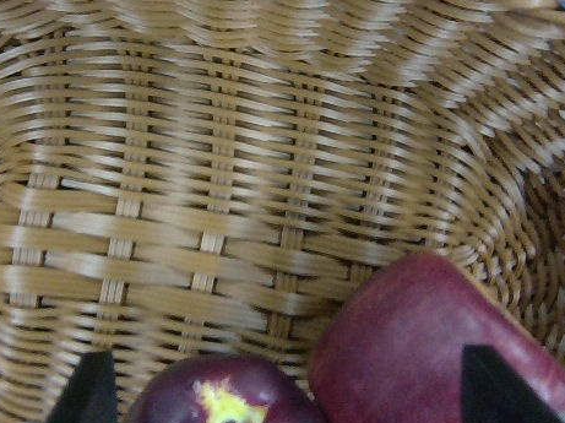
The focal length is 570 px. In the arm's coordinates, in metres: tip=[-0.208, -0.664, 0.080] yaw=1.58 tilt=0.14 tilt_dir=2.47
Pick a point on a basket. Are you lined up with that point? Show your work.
Basket: pixel (162, 103)
Spot straight below the gripper: (260, 308)
Gap right in the picture ≈ -0.037 m
Gap up in the picture ≈ 0.080 m
Picture right, in the arm's axes = (cos(yaw), sin(yaw)) = (cos(1.58), sin(1.58)) = (-0.009, 1.000)
Picture up, in the arm's axes = (-sin(yaw), cos(yaw)) = (-1.000, -0.009)
Move = gap right * picture right + gap up * picture up = -0.037 * (-0.009, 1.000) + 0.080 * (-1.000, -0.009) = (-0.080, -0.038) m
Goal = tip + move = (-0.208, -0.664) + (-0.080, -0.038) = (-0.288, -0.702) m
Distance to move = sqrt((-0.080)^2 + (-0.038)^2) = 0.089 m
Lined up (within 0.02 m)? 0.089 >= 0.02, so no
